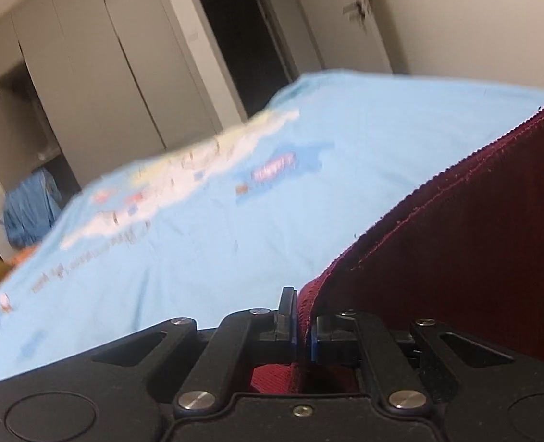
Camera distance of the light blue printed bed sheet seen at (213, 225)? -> The camera depth at the light blue printed bed sheet seen at (213, 225) is 0.73 metres.
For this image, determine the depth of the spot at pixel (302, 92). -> The distance between the lens and the spot at pixel (302, 92) is 1.54 metres.
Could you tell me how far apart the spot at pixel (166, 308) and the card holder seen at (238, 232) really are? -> I can't tell, because I don't see any card holder.
